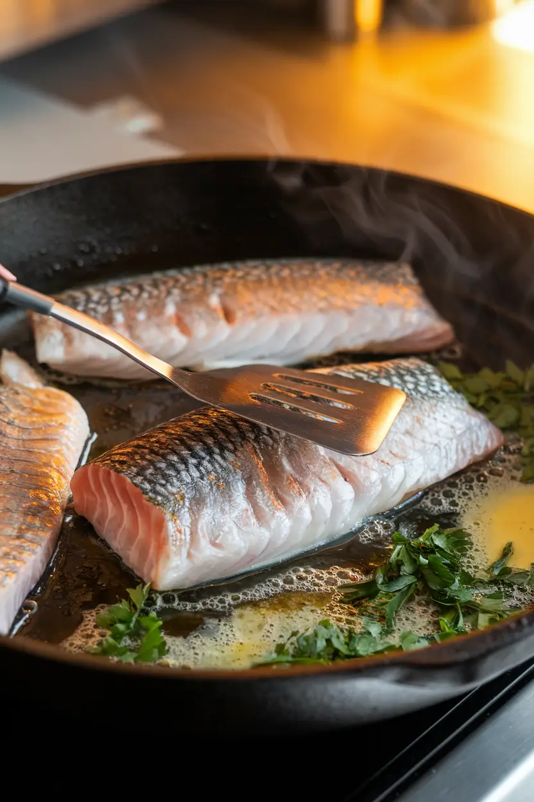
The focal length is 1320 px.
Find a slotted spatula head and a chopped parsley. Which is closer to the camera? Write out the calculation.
Slotted spatula head: pixel (303, 403), depth: about 49.8 cm
Chopped parsley: pixel (130, 630), depth: about 44.6 cm
Comparison: 44.6 < 49.8
Closer to the camera: chopped parsley
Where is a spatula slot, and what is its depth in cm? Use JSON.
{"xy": [306, 394], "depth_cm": 50.4}
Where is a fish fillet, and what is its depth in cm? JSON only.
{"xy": [269, 481], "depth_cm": 48.6}
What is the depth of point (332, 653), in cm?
43.7
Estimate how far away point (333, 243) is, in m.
0.654
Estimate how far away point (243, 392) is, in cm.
50.5
